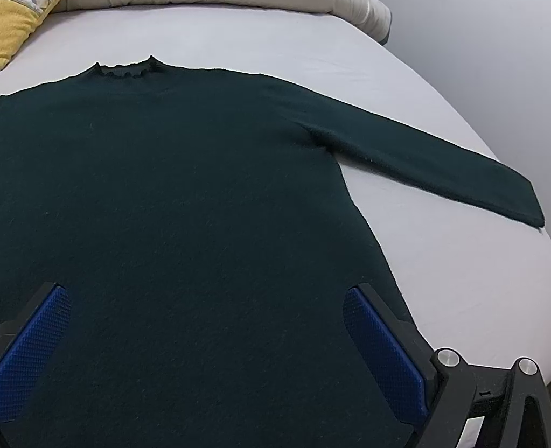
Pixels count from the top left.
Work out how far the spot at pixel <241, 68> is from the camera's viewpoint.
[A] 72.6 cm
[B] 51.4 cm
B
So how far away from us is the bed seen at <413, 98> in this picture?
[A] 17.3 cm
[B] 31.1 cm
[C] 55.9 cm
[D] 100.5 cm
C
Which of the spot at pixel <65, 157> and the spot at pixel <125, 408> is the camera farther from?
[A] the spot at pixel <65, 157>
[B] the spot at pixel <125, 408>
A
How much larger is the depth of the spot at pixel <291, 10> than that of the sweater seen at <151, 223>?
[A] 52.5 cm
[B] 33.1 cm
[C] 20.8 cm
A
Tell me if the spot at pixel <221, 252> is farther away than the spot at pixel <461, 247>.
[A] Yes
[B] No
B
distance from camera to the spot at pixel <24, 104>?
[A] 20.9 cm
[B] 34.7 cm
B
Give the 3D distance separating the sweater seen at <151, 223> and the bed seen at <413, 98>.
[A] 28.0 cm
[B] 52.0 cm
B
